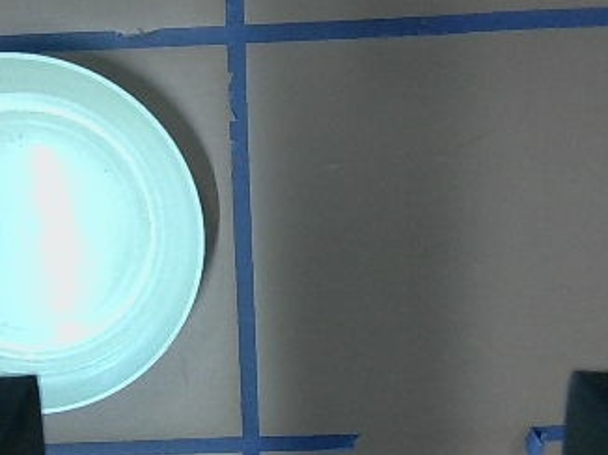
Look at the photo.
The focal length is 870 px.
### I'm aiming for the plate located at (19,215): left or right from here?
left

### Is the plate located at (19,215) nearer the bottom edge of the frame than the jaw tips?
no

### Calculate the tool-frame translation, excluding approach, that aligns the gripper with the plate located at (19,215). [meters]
left 0.138 meters; down 0.042 meters

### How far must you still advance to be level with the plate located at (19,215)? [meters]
about 0.313 meters

